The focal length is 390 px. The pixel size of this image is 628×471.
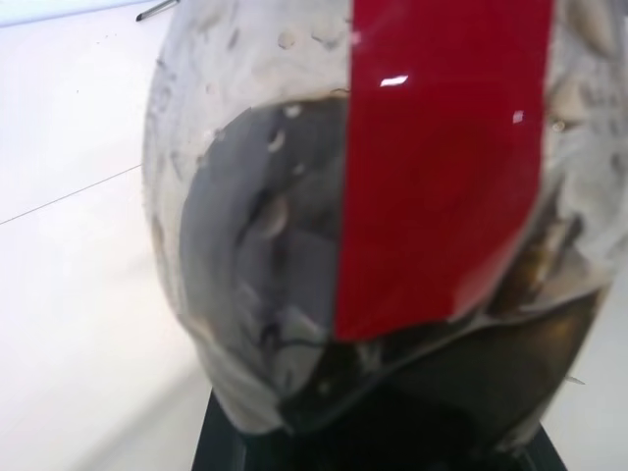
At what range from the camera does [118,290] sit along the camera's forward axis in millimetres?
184

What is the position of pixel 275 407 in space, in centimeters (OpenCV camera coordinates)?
(-0.8, 3.5, 7.9)

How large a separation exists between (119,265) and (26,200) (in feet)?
0.307

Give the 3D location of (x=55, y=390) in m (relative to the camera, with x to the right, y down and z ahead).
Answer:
(-0.102, 0.060, 0.150)

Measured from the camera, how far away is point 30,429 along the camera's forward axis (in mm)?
140

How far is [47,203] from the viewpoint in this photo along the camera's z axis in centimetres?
23.2

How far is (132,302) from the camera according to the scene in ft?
0.587

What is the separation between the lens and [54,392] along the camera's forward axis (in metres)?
0.149

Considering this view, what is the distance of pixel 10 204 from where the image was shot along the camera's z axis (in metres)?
0.231

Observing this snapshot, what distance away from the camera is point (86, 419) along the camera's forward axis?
143 millimetres

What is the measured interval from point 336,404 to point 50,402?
5.20 inches

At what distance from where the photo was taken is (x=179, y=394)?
0.493 feet

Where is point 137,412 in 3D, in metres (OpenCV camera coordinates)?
(-0.067, 0.066, 0.145)

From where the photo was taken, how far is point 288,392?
0.086 meters

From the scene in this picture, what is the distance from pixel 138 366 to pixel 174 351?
0.015 meters
